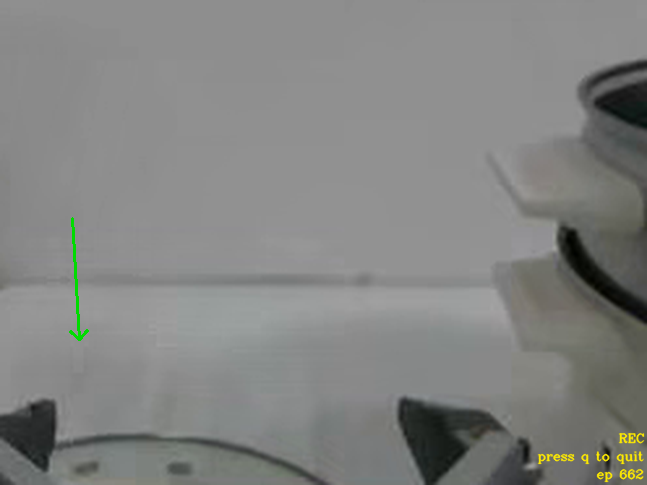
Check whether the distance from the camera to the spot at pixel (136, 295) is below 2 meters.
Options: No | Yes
Yes
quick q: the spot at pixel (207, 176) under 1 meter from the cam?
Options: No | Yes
Yes
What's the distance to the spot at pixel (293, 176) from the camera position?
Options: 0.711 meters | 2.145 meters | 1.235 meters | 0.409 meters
0.711 meters
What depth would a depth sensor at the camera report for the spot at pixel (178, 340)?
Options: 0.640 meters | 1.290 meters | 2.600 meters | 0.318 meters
0.640 meters
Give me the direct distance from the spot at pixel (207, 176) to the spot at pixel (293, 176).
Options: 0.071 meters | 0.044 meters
0.071 meters
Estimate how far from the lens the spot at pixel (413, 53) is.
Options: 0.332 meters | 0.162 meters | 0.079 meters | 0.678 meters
0.678 meters
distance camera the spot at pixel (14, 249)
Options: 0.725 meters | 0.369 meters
0.725 meters
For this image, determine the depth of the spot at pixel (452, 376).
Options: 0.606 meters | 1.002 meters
0.606 meters
